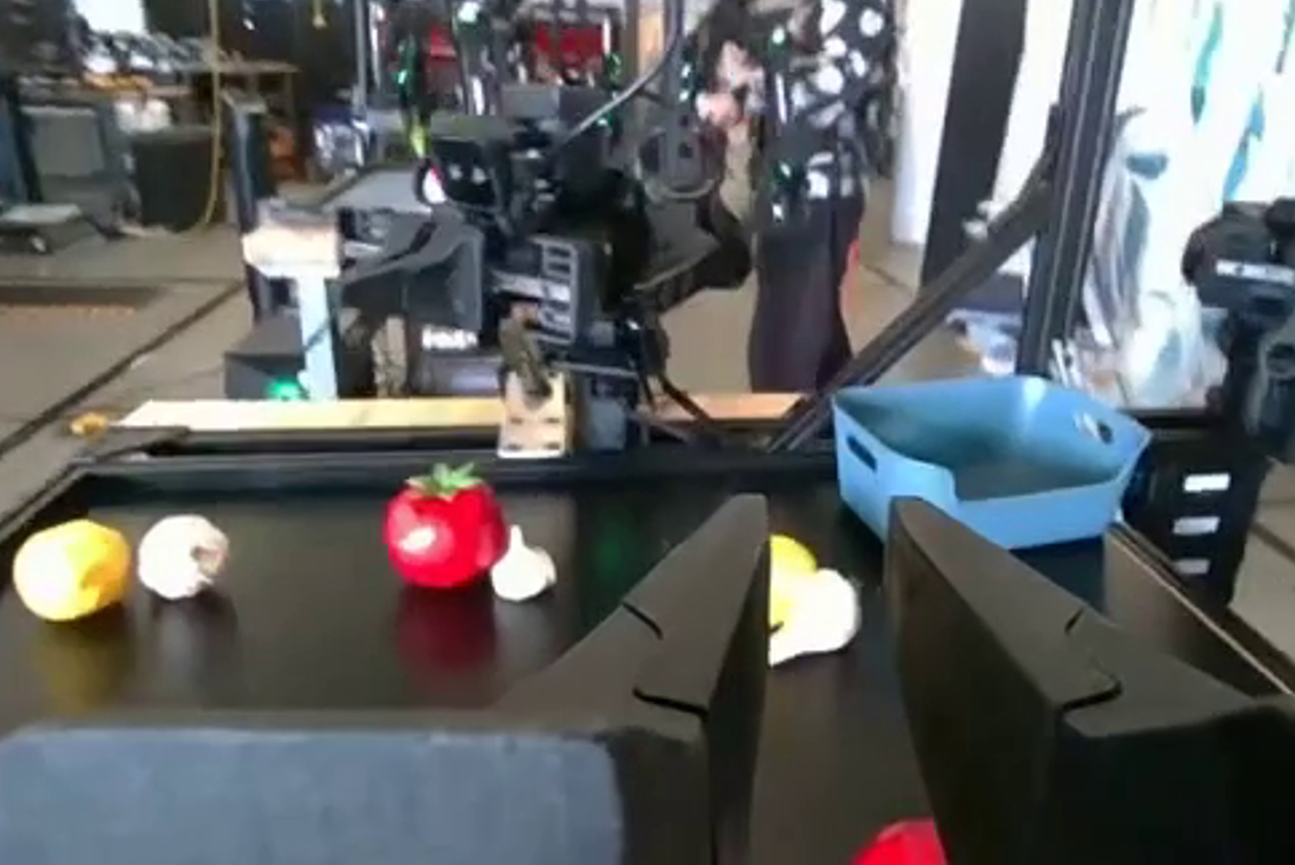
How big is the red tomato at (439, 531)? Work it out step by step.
Actual span ≈ 6.5 cm
Opposite edges: (392, 555), (497, 502)
Span in pixels = sqrt((497 - 392)^2 + (555 - 502)^2) = 118 px
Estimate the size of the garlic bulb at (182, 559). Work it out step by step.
Actual span ≈ 4.4 cm
Opposite edges: (151, 528), (208, 585)
Span in pixels = sqrt((208 - 151)^2 + (585 - 528)^2) = 81 px
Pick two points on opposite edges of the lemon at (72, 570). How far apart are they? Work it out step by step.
Actual span ≈ 5.1 cm
Opposite edges: (58, 525), (87, 614)
Span in pixels = sqrt((87 - 58)^2 + (614 - 525)^2) = 94 px
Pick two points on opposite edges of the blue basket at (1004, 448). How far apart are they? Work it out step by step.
Actual span ≈ 20.4 cm
Opposite edges: (838, 463), (1133, 463)
Span in pixels = 1133 - 838 = 295 px
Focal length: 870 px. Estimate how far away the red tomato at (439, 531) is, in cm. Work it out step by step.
Depth = focal length * actual span / span in pixels = 870 * 6.5 / 118 = 47.9 cm
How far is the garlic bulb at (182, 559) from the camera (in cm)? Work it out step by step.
Depth = focal length * actual span / span in pixels = 870 * 4.4 / 81 = 47.3 cm
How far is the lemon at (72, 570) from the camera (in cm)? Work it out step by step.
Depth = focal length * actual span / span in pixels = 870 * 5.1 / 94 = 47.2 cm
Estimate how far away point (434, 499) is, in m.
0.50
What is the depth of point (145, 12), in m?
4.29
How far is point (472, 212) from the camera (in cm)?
50.2
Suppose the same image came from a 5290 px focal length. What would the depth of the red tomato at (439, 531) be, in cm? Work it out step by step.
Depth = focal length * actual span / span in pixels = 5290 * 6.5 / 118 = 291.4 cm
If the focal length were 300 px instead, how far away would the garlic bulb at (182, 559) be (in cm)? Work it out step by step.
Depth = focal length * actual span / span in pixels = 300 * 4.4 / 81 = 16.3 cm
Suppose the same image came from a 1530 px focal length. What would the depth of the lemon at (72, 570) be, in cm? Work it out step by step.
Depth = focal length * actual span / span in pixels = 1530 * 5.1 / 94 = 83.0 cm
